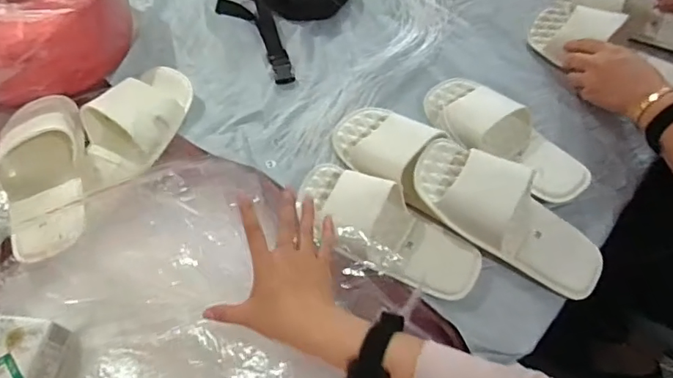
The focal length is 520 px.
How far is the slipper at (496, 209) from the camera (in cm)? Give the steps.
Edge pixels: (418, 157), (602, 267)
Real span across the line of sight ≈ 24.8 cm
Span in pixels = √((602 − 418)² + (267 − 157)²) = 214 px
Distance from the camera = focal length × real span / span in pixels = 520 × 24.8 / 214 = 60.3 cm
